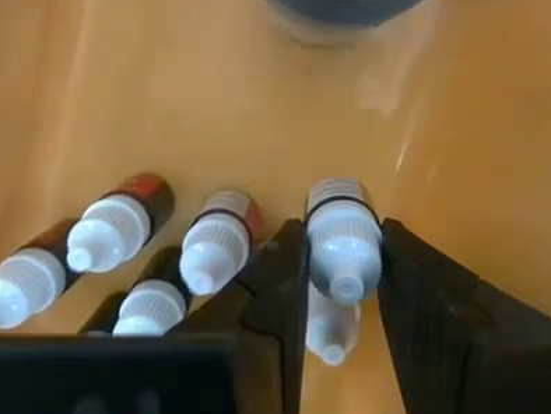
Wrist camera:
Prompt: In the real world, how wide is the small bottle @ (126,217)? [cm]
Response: Roughly 1.7 centimeters

